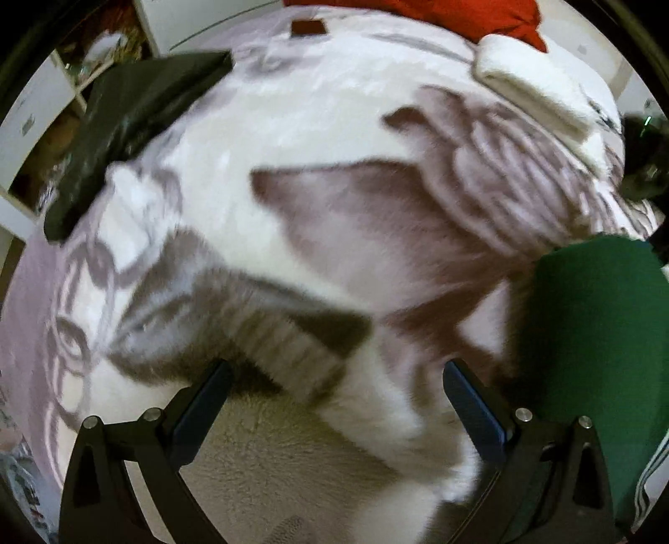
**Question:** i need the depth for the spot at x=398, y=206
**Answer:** ~6.5 inches

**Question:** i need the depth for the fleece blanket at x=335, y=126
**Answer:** ~7.6 inches

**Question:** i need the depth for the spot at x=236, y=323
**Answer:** ~4.6 inches

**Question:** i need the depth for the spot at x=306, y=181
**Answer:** ~6.7 inches

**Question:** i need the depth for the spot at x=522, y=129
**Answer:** ~8.9 inches

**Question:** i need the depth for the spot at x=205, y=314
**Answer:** ~5.5 inches

